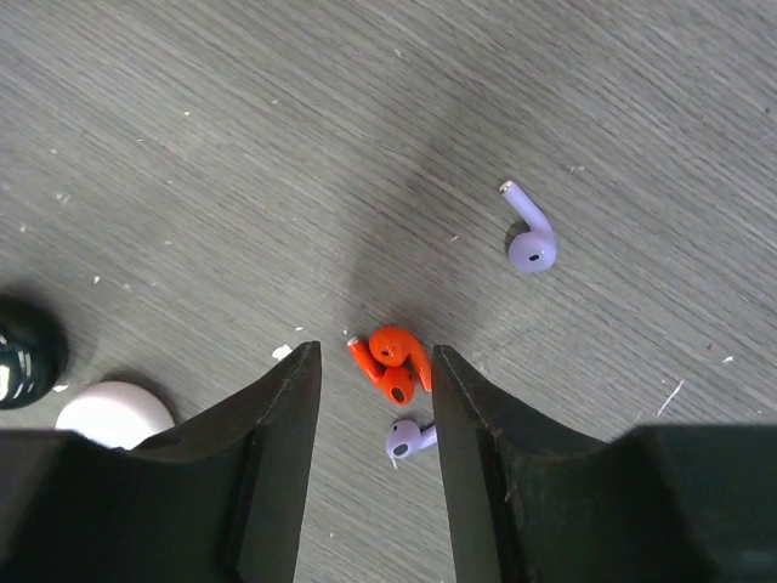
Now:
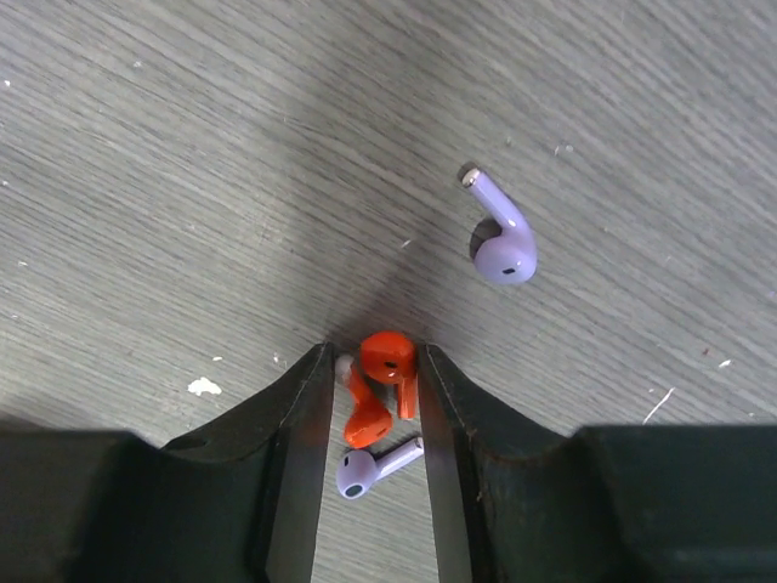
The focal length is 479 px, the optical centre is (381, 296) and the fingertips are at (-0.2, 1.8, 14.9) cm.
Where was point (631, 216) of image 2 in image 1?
[634, 223]
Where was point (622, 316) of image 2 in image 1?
[632, 309]
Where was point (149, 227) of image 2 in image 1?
[263, 218]
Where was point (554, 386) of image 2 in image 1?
[576, 372]
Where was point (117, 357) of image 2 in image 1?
[222, 323]
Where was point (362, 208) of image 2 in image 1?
[422, 209]
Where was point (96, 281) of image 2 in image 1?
[217, 258]
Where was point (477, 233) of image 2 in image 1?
[510, 232]
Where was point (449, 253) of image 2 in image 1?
[488, 247]
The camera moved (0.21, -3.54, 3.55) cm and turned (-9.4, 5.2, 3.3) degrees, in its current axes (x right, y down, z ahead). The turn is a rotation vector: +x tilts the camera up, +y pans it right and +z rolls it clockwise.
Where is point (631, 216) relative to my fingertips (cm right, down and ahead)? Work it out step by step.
Same point in image 1: (634, 223)
Lens distortion: small
Without the rotation = (634, 223) rotated by (9.4, -5.2, -3.3) degrees = (583, 131)
Disparity in y = 131 - 216 = -85 px
Pixels from centre = 131 - 296 = -165 px
Depth = (focal length * move down - pixels from centre * move ahead) / disparity = (479 * (-3.54) - (-165) * 3.55) / (-85) = (-1695.66 - (-585.75)) / (-85) = -1109.91 / (-85) = 13.1 cm
Right of the camera = (x - centre x) * depth / focal length = (631 - 381) * 13.1 / 479 = 6.8 cm
Down from the camera = (y - centre y) * depth / focal length = (216 - 296) * 13.1 / 479 = -2.2 cm
Offset = (right, down, depth) - fingertips = (6.8, -2.2, 13.1) - (-0.2, 1.8, 14.9) = (7.0, -4.0, -1.8) cm
Between the fingers? no
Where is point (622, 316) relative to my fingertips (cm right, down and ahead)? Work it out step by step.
Same point in image 1: (632, 309)
Lens distortion: small
Without the rotation = (632, 309) rotated by (9.4, -5.2, -3.3) degrees = (579, 218)
Disparity in y = 218 - 316 = -98 px
Pixels from centre = 218 - 296 = -78 px
Depth = (focal length * move down - pixels from centre * move ahead) / disparity = (479 * (-3.54) - (-78) * 3.55) / (-98) = (-1695.66 - (-276.9)) / (-98) = -1418.76 / (-98) = 14.5 cm
Right of the camera = (x - centre x) * depth / focal length = (622 - 381) * 14.5 / 479 = 7.3 cm
Down from the camera = (y - centre y) * depth / focal length = (316 - 296) * 14.5 / 479 = 0.6 cm
Offset = (right, down, depth) - fingertips = (7.3, 0.6, 14.5) - (-0.2, 1.8, 14.9) = (7.5, -1.2, -0.4) cm
Between the fingers? no
